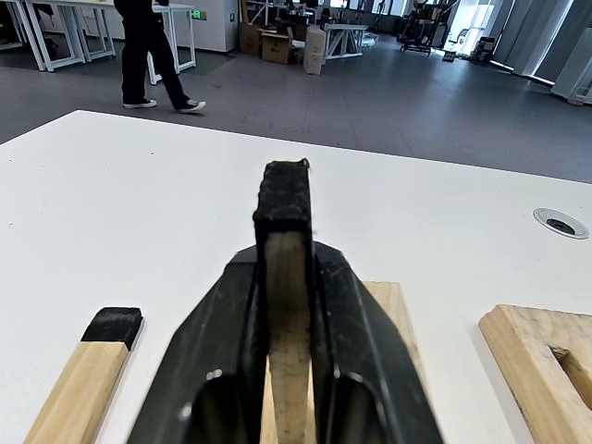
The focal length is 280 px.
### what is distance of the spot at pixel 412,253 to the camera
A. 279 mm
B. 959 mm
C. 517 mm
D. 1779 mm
A

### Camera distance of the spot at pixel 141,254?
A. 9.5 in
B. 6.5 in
A

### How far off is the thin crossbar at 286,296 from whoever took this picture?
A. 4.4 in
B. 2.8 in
B

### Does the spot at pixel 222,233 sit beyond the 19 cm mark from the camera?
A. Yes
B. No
A

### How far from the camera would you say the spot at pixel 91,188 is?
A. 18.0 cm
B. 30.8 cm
B

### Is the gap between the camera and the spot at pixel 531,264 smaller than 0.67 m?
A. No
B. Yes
B

